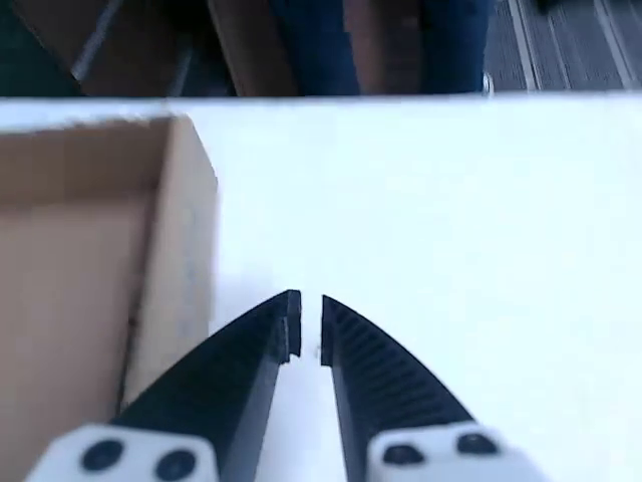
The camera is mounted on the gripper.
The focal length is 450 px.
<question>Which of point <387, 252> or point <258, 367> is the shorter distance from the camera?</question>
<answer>Point <258, 367>.</answer>
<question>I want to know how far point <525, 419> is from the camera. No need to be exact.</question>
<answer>16 centimeters.</answer>
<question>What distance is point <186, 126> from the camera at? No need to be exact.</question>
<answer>18 centimeters.</answer>
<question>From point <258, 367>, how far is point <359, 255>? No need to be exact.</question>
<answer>11 centimeters.</answer>
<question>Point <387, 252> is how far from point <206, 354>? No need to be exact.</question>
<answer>11 centimeters.</answer>
